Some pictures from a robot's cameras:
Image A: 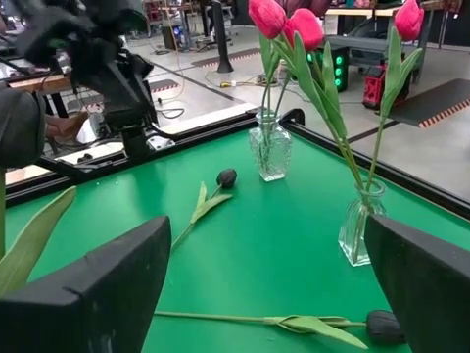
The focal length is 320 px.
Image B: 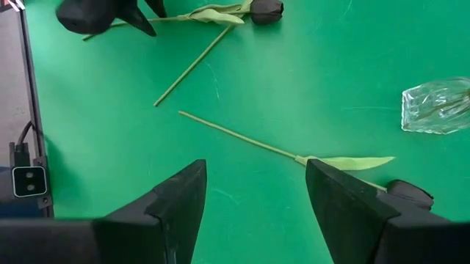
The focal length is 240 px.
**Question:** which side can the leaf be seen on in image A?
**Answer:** left

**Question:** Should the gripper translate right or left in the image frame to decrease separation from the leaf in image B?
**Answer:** right

